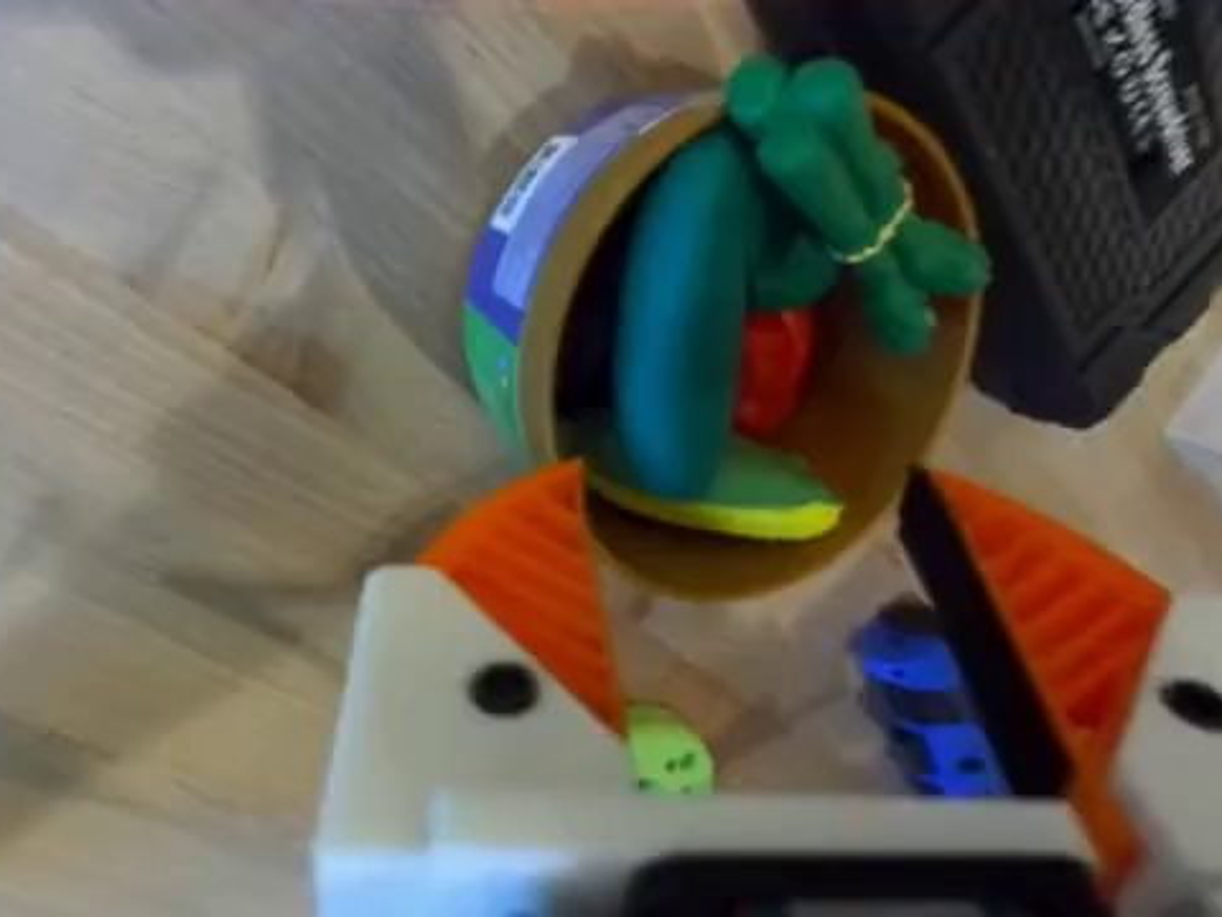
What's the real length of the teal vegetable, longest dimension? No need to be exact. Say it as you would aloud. Nine centimetres.
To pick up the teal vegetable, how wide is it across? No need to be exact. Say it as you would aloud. Three centimetres.
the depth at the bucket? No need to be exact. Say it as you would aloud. Twenty-two centimetres.
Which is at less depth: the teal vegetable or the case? The teal vegetable.
